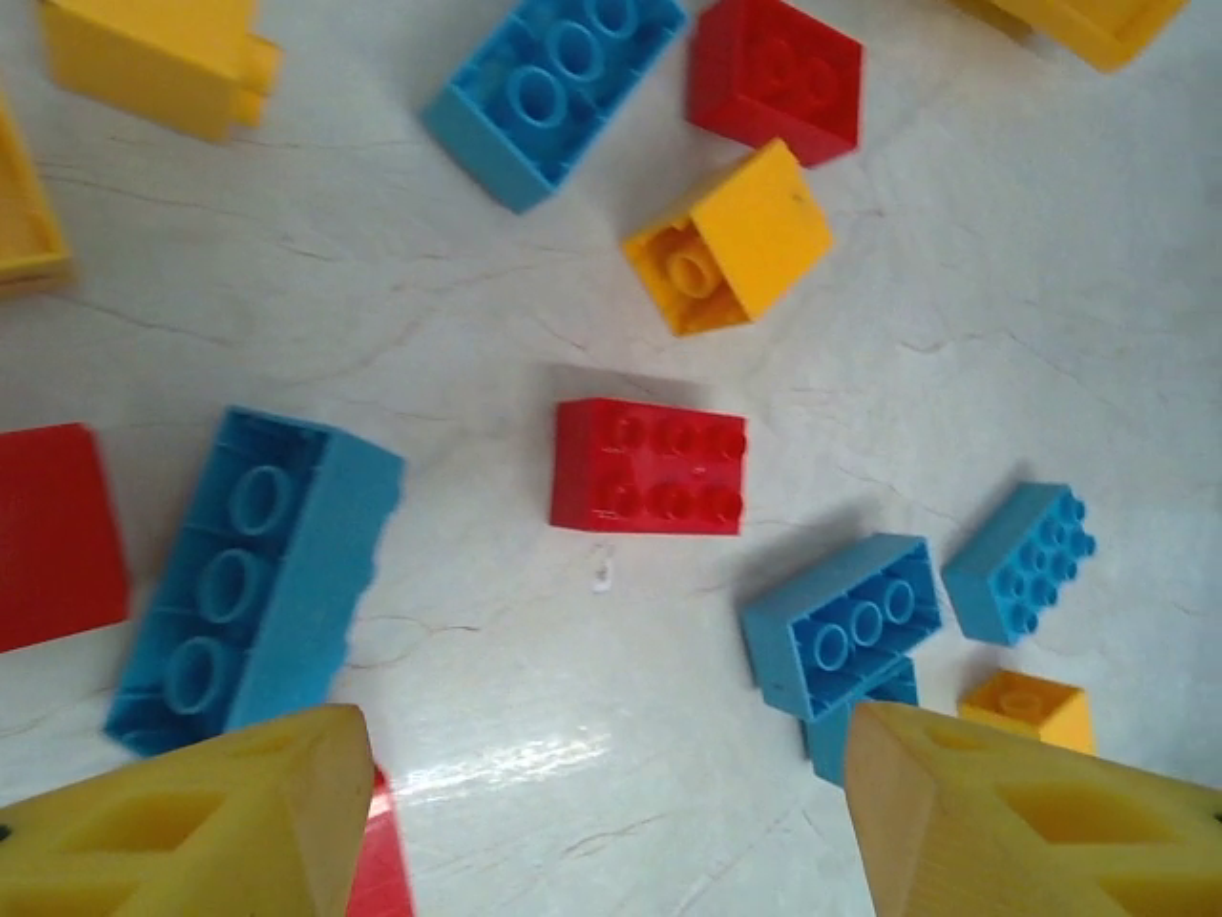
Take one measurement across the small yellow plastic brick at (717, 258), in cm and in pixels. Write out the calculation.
True span: about 4.8 cm
Edge pixels: (654, 298), (811, 200)
Apparent span = sqrt((811 - 654)^2 + (298 - 200)^2) = 185 px
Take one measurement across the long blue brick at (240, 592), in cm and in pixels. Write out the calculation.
True span: about 3.6 cm
Edge pixels: (168, 563), (345, 634)
Apparent span = sqrt((345 - 168)^2 + (634 - 563)^2) = 191 px
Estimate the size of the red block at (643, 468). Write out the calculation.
True span: about 4.9 cm
Edge pixels: (556, 462), (741, 475)
Apparent span = sqrt((741 - 556)^2 + (475 - 462)^2) = 185 px
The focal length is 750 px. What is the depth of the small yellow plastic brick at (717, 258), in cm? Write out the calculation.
Depth = focal length * true span / apparent span = 750 * 4.8 / 185 = 19.5 cm
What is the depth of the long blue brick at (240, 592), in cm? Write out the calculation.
Depth = focal length * true span / apparent span = 750 * 3.6 / 191 = 14.1 cm
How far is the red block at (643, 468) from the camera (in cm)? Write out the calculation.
Depth = focal length * true span / apparent span = 750 * 4.9 / 185 = 19.9 cm
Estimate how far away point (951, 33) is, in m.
0.279
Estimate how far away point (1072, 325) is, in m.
0.324
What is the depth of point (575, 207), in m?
0.195
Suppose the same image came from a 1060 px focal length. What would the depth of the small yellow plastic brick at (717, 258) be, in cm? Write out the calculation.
Depth = focal length * true span / apparent span = 1060 * 4.8 / 185 = 27.5 cm
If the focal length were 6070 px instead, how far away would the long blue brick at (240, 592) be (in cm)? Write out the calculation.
Depth = focal length * true span / apparent span = 6070 * 3.6 / 191 = 114.4 cm
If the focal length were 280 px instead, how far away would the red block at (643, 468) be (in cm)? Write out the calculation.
Depth = focal length * true span / apparent span = 280 * 4.9 / 185 = 7.4 cm
